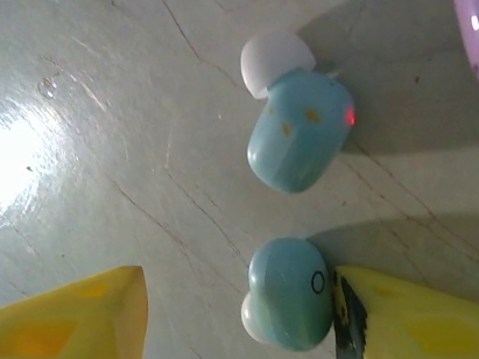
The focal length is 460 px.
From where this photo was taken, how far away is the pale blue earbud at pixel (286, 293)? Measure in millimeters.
roughly 86 mm

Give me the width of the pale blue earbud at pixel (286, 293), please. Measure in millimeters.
roughly 17 mm

